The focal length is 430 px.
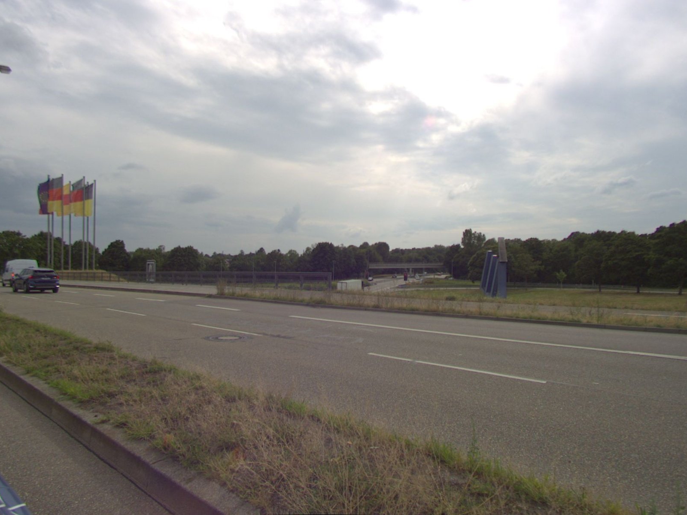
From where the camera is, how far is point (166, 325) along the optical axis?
11507 millimetres

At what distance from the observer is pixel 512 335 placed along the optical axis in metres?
11.1

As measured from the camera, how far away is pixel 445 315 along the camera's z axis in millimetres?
15542

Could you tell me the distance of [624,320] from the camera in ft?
45.8

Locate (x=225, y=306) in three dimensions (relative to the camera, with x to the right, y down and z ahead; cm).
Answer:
(-534, 216, 1911)

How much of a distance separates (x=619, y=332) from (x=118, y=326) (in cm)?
1379

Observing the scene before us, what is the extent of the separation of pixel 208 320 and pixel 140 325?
2.37 metres

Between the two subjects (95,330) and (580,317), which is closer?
(95,330)

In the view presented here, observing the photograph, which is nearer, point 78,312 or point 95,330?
point 95,330

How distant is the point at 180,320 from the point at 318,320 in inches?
173

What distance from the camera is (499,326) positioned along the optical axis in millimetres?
13154

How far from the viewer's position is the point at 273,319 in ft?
46.9

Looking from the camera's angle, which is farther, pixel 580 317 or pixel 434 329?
pixel 580 317

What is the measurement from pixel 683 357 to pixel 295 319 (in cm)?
1001

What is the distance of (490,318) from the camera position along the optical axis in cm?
1480

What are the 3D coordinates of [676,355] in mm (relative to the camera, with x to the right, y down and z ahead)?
(6269, 1787, 8413)

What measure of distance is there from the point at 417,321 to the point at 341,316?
2827 millimetres

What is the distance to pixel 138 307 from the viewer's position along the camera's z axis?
1761 cm

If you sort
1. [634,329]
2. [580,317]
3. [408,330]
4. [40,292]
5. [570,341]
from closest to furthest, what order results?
[570,341]
[408,330]
[634,329]
[580,317]
[40,292]

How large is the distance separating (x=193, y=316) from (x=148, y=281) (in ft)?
86.0

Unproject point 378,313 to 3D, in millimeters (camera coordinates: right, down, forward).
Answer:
(1348, 2129, 16861)

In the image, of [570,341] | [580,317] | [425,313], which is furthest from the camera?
[425,313]

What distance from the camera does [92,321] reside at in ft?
40.2
